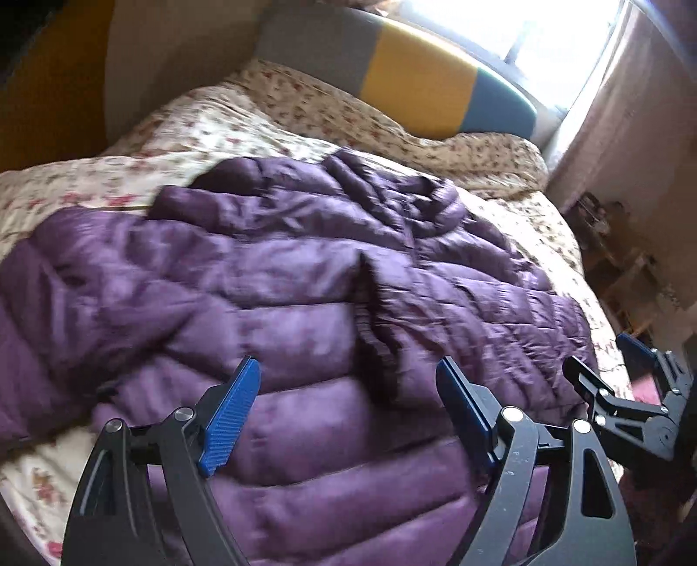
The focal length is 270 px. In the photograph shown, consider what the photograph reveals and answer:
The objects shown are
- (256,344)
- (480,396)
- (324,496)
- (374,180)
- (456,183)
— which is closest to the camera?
(480,396)

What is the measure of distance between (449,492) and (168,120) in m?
0.659

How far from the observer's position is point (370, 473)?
0.117 m

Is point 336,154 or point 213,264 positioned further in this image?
point 336,154

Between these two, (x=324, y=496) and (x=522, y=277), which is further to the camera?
(x=522, y=277)

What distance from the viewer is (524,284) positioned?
0.960 feet

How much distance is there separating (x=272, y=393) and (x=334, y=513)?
7.1 centimetres

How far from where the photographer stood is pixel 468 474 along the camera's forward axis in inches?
5.30

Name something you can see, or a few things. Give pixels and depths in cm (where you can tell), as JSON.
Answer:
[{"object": "cream floral bedspread", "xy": [270, 126], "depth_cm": 52.6}, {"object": "purple quilted puffer jacket", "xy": [304, 296], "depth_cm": 17.6}, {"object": "wooden panel", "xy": [47, 82]}, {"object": "padded headboard", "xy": [409, 82], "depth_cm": 65.5}, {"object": "pinkish curtain", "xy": [631, 113]}, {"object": "bright window", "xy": [514, 26]}]

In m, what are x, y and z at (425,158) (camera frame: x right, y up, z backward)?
(0.251, 0.429, -0.765)

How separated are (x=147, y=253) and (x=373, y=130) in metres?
0.764

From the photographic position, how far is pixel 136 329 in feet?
0.355

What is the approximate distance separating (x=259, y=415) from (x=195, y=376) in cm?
3.9

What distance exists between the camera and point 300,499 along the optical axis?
98mm

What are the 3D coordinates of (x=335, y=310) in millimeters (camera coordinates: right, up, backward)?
(-8, -13, -179)

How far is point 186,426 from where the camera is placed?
0.203ft

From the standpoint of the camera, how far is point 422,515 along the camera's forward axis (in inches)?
4.27

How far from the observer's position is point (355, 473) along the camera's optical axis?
0.377ft
